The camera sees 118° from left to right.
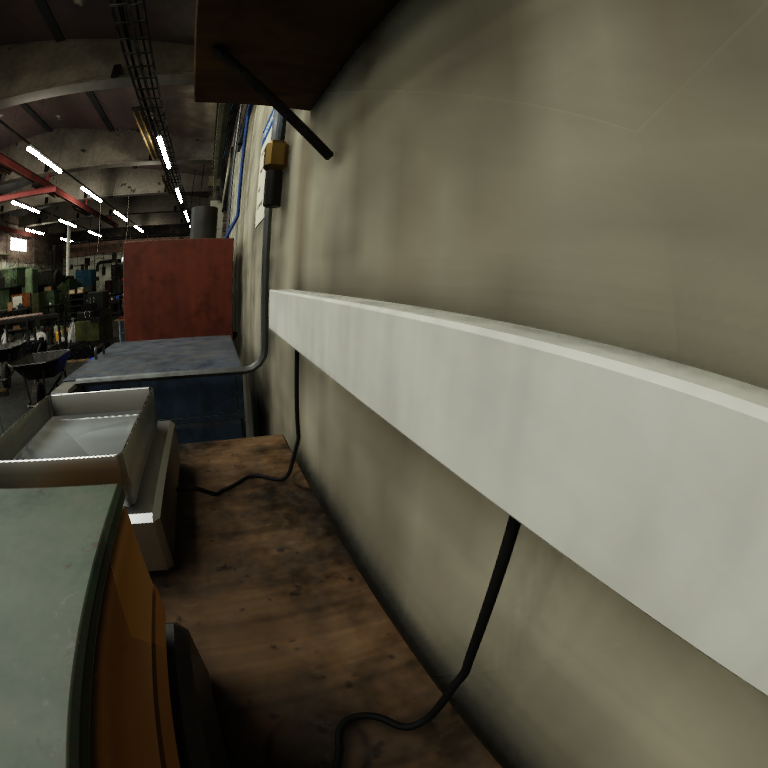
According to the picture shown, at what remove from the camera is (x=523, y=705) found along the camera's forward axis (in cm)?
19.6

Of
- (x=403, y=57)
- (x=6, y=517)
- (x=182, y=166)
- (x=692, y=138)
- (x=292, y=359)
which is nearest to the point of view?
(x=692, y=138)

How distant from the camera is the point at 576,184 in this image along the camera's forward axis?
15.6cm

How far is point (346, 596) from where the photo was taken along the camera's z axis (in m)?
0.38

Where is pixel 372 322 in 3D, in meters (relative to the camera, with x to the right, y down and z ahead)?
(-0.008, -0.045, 0.272)

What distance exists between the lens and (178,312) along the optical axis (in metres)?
1.86

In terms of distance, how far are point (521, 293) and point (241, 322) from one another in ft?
6.68

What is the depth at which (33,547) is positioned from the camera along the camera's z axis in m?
0.11

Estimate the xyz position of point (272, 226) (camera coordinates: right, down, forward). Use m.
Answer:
(-0.314, -0.444, 0.959)

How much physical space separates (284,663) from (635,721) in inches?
11.82

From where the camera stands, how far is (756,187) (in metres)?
0.07

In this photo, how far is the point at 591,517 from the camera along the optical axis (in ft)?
0.38

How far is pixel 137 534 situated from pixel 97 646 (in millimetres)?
311

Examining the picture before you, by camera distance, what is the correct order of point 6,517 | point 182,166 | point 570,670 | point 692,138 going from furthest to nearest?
1. point 182,166
2. point 570,670
3. point 6,517
4. point 692,138

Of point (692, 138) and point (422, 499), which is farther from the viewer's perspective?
point (422, 499)

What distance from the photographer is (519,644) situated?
0.682 feet

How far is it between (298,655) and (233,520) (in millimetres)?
256

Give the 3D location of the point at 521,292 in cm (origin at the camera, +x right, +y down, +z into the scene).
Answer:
(8.0, -5.3, 20.3)

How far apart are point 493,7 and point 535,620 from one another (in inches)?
17.03

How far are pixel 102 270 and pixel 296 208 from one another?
2083.7 cm

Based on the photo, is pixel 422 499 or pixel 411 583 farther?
pixel 411 583

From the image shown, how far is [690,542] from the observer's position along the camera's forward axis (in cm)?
7.8

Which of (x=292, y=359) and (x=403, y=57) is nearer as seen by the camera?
(x=403, y=57)
